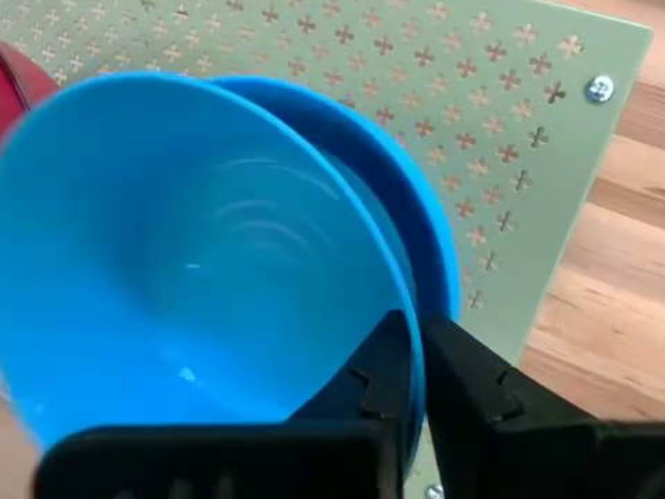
Compute the depth of point x=137, y=94 in camera coordinates.
a. 1.4 cm
b. 2.8 cm
c. 5.4 cm
d. 10.4 cm
d.
Compute the depth of point x=117, y=330 in camera coordinates.
a. 60.4 cm
b. 29.8 cm
c. 14.7 cm
d. 122.4 cm
c.
Compute the depth of point x=94, y=110 in camera coordinates.
a. 5.8 cm
b. 38.7 cm
c. 10.9 cm
d. 20.5 cm
c.
